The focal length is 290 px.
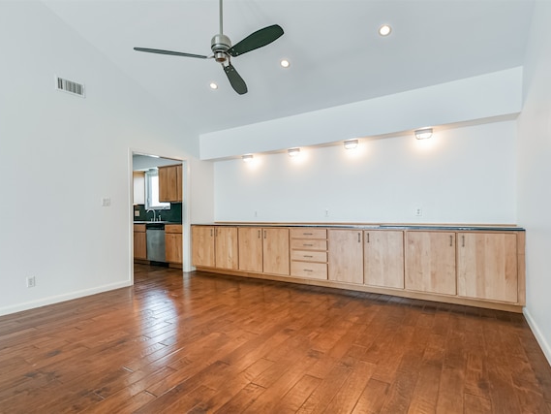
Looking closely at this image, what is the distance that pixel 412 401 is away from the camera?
1666 mm

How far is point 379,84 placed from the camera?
3743 millimetres

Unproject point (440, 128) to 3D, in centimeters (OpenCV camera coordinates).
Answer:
(210, -100, 379)

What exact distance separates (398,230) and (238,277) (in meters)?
2.73

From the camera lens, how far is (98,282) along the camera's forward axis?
159 inches

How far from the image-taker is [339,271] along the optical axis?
13.2 ft

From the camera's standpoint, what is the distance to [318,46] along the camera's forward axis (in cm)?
333

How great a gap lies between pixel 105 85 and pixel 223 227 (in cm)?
273

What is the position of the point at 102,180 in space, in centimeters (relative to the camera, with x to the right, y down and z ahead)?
(-244, -37, 410)

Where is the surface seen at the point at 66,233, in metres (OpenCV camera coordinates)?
(-2.66, 0.33, 3.71)

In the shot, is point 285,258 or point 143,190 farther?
point 143,190

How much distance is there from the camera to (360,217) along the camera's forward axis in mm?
4473

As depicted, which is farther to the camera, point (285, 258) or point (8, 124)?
point (285, 258)

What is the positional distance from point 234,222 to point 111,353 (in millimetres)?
3623

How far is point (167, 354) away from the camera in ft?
7.36

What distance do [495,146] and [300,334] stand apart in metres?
3.23

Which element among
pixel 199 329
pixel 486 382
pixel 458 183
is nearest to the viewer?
pixel 486 382

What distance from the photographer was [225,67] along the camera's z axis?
2.76m

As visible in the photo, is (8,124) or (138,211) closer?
(8,124)

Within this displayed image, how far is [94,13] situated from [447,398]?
16.4 feet

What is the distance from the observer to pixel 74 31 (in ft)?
12.5

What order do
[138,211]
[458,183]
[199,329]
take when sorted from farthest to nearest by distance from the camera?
[138,211], [458,183], [199,329]

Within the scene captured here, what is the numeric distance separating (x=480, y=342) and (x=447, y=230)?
129 cm
